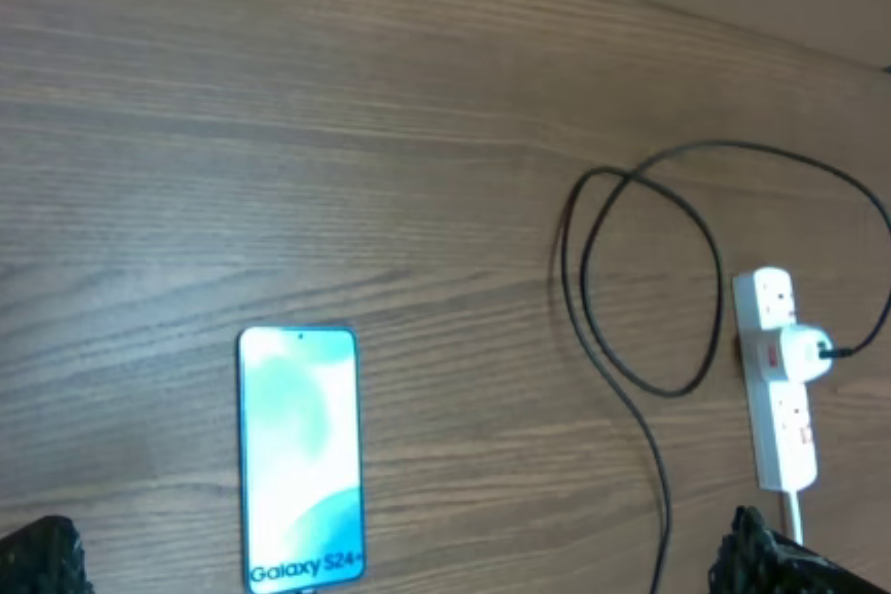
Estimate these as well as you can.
what's the side-to-side gap from the fingers to the phone
=> 67 millimetres left.
How far ahead of the fingertips, along the approach axis, is the phone?
=> 255 millimetres.
